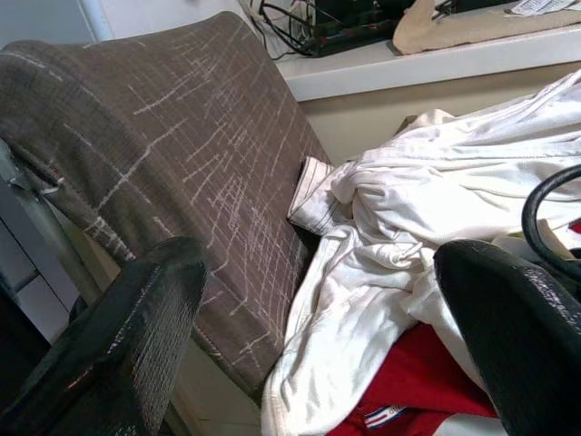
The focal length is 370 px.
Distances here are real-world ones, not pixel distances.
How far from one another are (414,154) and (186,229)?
229 millimetres

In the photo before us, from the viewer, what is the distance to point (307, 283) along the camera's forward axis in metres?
0.356

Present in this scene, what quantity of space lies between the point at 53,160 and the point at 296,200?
252mm

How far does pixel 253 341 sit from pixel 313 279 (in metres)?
0.093

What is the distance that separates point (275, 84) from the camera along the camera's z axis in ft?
1.590

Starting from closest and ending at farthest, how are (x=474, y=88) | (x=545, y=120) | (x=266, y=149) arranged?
1. (x=545, y=120)
2. (x=266, y=149)
3. (x=474, y=88)

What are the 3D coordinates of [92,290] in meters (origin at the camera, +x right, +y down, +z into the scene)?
(-0.265, 0.091, 0.478)

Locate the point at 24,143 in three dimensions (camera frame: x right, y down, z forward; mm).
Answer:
(-161, -45, 216)

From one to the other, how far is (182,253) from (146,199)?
0.575 ft

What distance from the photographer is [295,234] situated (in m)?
0.418

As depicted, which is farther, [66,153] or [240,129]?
[240,129]

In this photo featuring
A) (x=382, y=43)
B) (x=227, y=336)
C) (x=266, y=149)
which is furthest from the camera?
(x=382, y=43)

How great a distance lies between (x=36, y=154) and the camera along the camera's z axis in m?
0.220

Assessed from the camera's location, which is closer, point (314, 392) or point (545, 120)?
point (314, 392)

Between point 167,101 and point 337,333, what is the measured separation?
23.2 centimetres

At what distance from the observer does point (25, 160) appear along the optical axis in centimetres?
21.7

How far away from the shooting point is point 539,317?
6.4 cm

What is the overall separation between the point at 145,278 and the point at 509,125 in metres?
0.376

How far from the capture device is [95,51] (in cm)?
24.8

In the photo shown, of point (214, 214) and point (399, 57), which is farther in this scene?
point (399, 57)

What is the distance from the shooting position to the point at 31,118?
214 mm

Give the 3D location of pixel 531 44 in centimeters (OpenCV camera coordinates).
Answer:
(29.5, -22.1, 46.0)

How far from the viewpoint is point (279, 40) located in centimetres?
72.0
